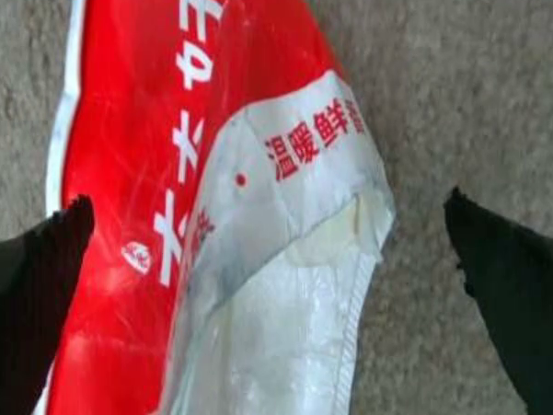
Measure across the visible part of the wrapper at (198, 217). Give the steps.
Physical span ~ 10.4 cm
Endpoints: (44, 193), (383, 246)
Span in pixels = sqrt((383 - 44)**2 + (246 - 193)**2) = 343 px
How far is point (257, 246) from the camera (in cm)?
8.3
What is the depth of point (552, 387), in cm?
8.8
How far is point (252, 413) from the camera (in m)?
0.122
